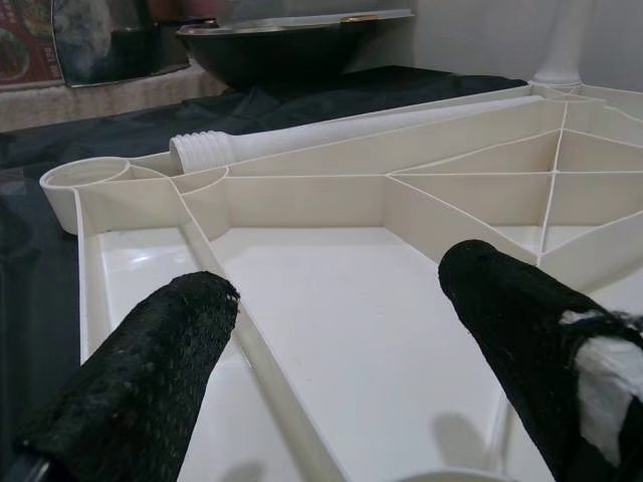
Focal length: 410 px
How far is the spot at pixel x=165, y=436 from me, looking through this camera? Use a full sentence. The spot at pixel x=165, y=436 appears at a camera distance of 6.6cm.
Let me check the distance from the spot at pixel x=531, y=268 to the spot at pixel x=185, y=79. Use a full sentence. Measured in 3D, the distance from the spot at pixel x=531, y=268 to the spot at pixel x=185, y=79 is 92.9cm.
10cm — is the spot at pixel x=531, y=268 closer than that to the camera? Yes or no? Yes.
how far apart the spot at pixel x=165, y=436 and the spot at pixel x=504, y=145
Use a full sentence. As the crow flies, the spot at pixel x=165, y=436 to the spot at pixel x=504, y=145 is 28.3cm.
Need to know if the spot at pixel x=409, y=308 is further from the camera than the spot at pixel x=333, y=94. Yes or no? No.
